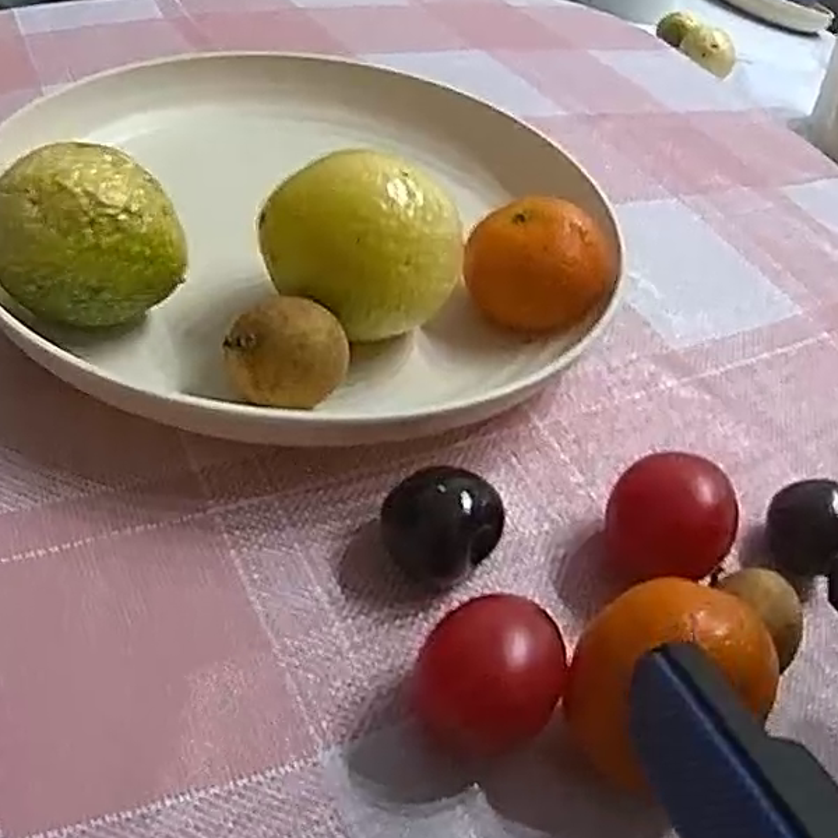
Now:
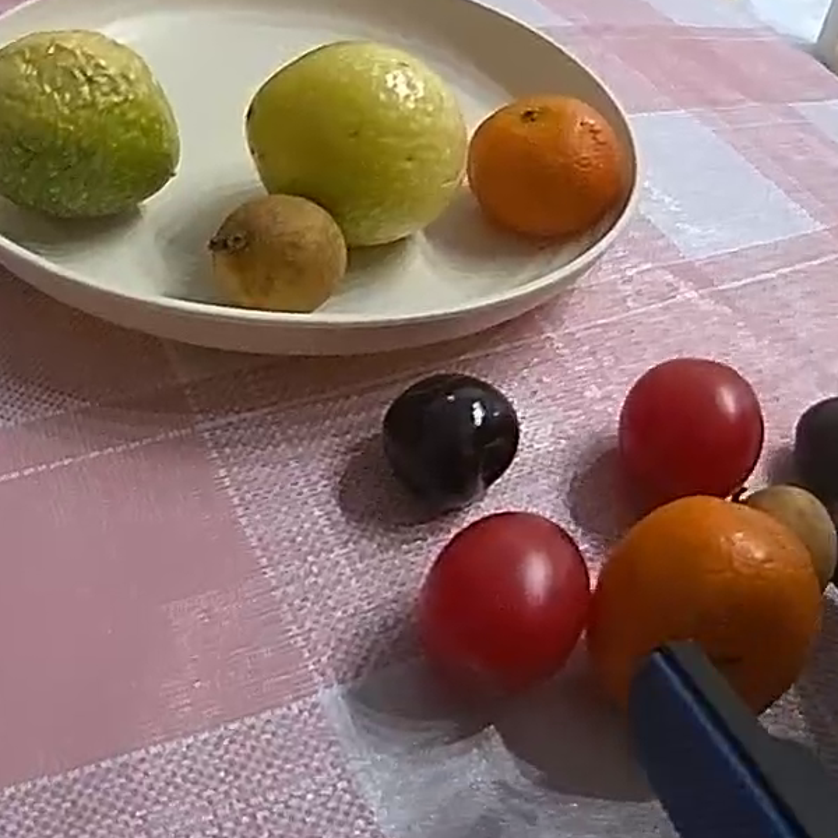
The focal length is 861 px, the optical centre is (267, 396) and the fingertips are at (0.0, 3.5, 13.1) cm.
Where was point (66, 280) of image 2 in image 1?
[87, 372]
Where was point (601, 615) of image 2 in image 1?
[576, 685]
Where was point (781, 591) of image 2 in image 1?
[737, 664]
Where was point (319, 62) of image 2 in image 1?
[326, 170]
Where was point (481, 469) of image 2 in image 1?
[469, 552]
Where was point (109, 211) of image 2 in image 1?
[126, 318]
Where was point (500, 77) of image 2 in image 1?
[497, 172]
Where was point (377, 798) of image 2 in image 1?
out of view
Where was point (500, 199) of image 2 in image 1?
[493, 297]
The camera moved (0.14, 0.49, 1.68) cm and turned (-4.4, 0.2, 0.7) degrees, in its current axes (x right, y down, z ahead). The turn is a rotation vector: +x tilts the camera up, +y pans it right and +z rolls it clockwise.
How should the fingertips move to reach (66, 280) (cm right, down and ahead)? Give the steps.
Same point in image 1: (87, 372)
Lens distortion: too large to triangulate
Depth: about 17.1 cm
Right of the camera = (x - centre x) * depth / focal length = (66 - 267) * 17.1 / 861 = -4.0 cm
Down from the camera = (y - centre y) * depth / focal length = (280 - 396) * 17.1 / 861 = -2.3 cm
Offset = (right, down, depth) - fingertips = (-4.0, -2.3, 17.1) - (0.0, 3.5, 13.1) = (-4.0, -5.8, 4.0) cm
Between the fingers? no
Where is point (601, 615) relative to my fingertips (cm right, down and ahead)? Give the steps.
Same point in image 1: (576, 685)
Lens distortion: too large to triangulate
Depth: about 13.1 cm
Right of the camera: about 5.5 cm
Down from the camera: about 3.6 cm
Offset = (right, down, depth) - fingertips = (5.5, 3.6, 13.1) - (0.0, 3.5, 13.1) = (5.5, 0.1, 0.0) cm
Between the fingers? no
